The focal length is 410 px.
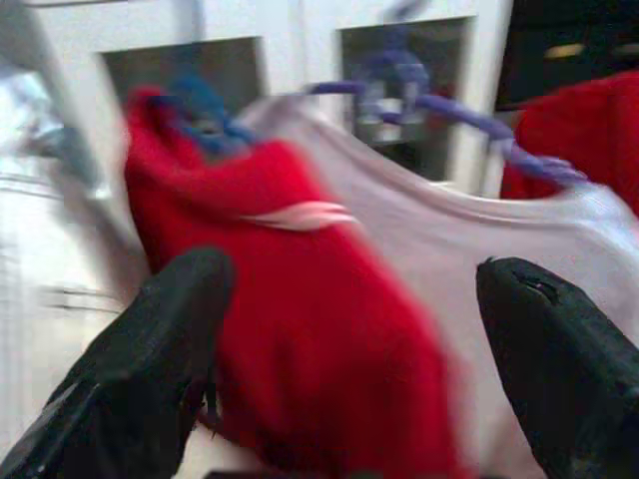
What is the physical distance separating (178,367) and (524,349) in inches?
2.56

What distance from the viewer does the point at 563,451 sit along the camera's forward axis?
6.8cm

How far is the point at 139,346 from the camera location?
6.2 cm

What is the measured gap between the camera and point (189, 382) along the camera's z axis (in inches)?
2.86

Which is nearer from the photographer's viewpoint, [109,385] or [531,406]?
[109,385]

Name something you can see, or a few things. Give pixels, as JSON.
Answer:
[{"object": "red shirt", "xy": [300, 329]}]

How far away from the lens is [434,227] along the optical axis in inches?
8.42

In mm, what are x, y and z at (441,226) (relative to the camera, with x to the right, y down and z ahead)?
(62, -8, 213)

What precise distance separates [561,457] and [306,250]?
0.111 m

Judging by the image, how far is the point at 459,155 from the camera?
2.727 feet

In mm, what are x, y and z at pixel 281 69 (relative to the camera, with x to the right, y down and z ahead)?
(-67, -277, 654)

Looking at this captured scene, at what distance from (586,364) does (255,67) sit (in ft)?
2.201

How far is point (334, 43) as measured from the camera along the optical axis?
2.136 feet

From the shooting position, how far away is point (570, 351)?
0.216 feet

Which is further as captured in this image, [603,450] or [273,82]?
[273,82]

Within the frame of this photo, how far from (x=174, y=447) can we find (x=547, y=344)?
67mm

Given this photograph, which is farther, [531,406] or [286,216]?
[286,216]

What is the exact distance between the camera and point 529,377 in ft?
0.256
